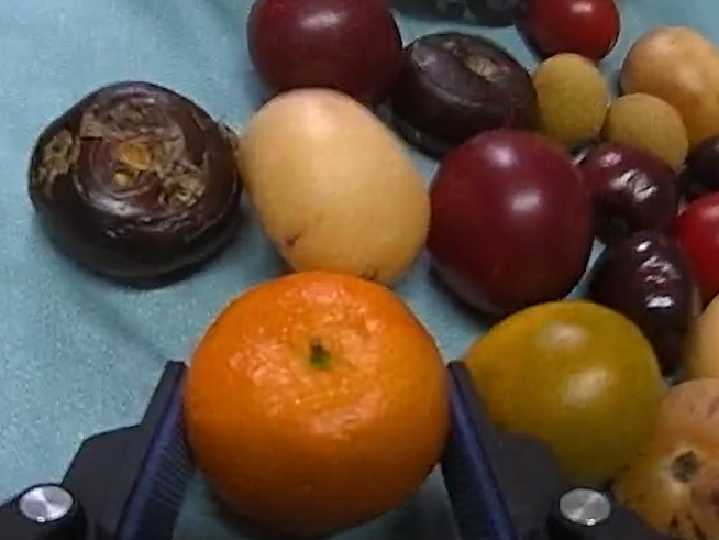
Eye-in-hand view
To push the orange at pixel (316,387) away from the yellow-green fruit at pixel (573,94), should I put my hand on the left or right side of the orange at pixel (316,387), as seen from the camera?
right
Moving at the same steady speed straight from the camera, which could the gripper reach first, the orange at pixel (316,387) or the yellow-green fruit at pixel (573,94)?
the orange
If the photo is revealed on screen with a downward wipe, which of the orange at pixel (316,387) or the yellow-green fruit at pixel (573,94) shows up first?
the yellow-green fruit
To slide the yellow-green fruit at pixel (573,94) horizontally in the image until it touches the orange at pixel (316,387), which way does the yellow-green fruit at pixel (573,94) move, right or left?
left
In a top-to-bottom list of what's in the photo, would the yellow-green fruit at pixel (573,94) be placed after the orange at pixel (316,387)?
no
